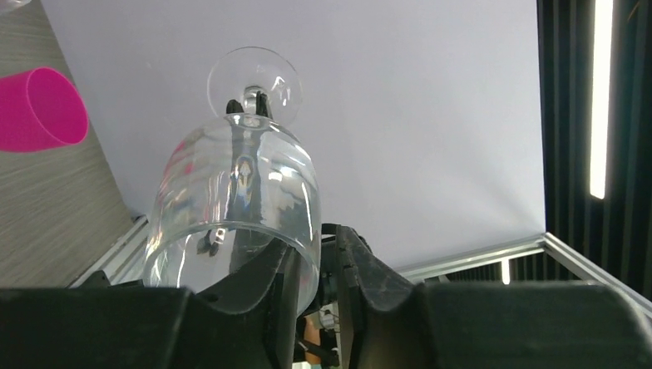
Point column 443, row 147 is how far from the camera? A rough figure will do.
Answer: 80 centimeters
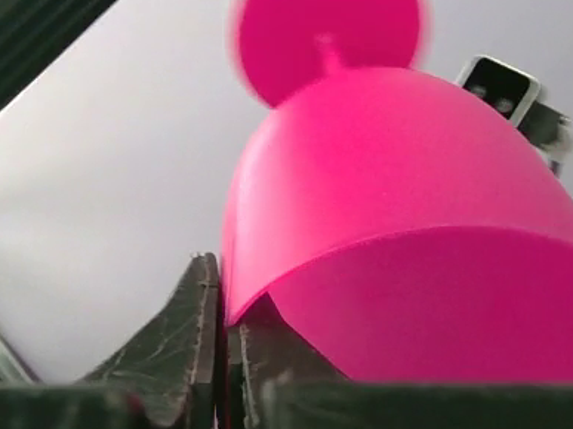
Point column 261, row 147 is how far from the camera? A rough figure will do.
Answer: 15 centimeters
